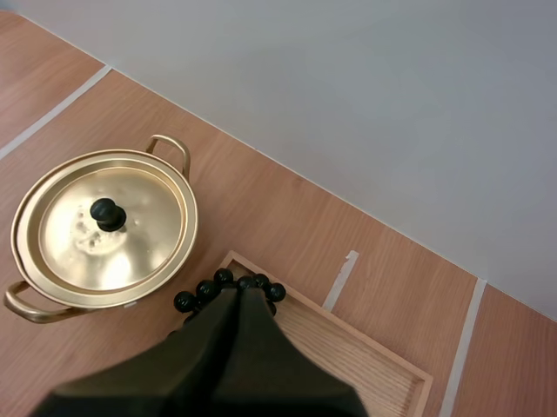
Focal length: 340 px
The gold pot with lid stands 9.9 cm high.
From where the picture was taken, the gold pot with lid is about 32.0 cm away.
